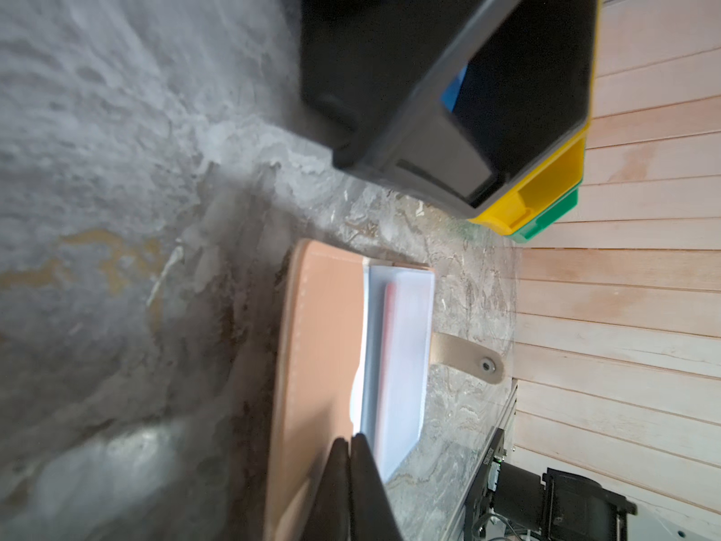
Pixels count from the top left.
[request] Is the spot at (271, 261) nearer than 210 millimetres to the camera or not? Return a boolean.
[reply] true
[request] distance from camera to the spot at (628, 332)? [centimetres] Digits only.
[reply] 60.5
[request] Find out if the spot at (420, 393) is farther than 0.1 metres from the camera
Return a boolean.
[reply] true
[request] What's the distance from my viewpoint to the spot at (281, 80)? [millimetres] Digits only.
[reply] 96
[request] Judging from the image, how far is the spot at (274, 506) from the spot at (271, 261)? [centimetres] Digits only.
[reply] 6.3
